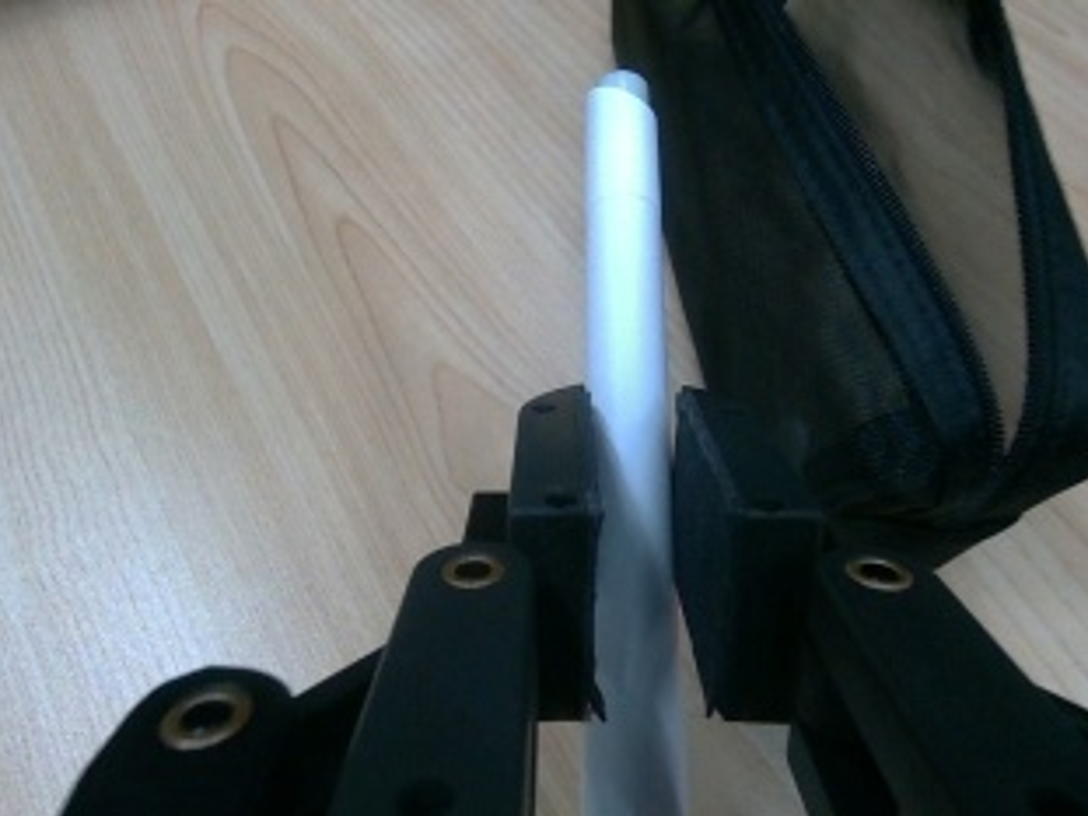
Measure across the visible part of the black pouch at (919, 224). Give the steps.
True size ≈ 8.2 cm
Opposite edges: (688, 318), (1051, 171)
Apparent size = √((1051 − 688)² + (318 − 171)²) = 392 px
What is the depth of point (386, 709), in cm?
5.6
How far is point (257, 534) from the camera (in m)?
0.173
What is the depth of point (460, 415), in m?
0.192
